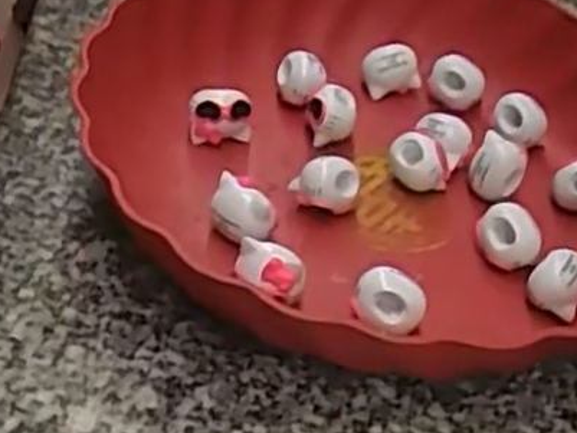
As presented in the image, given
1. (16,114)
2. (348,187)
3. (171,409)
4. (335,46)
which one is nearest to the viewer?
(171,409)

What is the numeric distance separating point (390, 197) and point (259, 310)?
0.441 feet

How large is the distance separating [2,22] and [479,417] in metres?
1.956

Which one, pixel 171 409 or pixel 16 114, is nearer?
pixel 171 409

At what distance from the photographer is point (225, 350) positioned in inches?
13.20

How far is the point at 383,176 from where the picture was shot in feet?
1.378

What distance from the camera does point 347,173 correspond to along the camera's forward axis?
38.2 centimetres

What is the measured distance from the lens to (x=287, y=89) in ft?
1.457

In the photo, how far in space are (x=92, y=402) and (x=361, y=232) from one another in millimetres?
133

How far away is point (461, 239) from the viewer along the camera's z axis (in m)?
0.393

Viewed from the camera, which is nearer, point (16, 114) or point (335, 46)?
point (16, 114)

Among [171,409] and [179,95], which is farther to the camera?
[179,95]

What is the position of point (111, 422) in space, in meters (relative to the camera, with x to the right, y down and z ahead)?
(-0.056, 0.065, 0.308)

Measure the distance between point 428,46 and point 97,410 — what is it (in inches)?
9.79

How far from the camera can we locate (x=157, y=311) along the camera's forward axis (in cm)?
34.6

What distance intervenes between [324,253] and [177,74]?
0.105 meters

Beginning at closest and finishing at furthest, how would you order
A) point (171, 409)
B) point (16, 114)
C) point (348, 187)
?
point (171, 409), point (348, 187), point (16, 114)

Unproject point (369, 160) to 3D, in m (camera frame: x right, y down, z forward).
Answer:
(0.035, -0.025, 0.430)

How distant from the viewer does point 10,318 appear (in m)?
0.336

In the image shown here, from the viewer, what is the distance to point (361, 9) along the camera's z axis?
0.466 metres

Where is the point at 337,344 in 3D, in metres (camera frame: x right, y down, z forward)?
(0.015, 0.039, 0.294)

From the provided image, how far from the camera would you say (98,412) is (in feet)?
1.019

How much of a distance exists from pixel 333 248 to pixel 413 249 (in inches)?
1.34
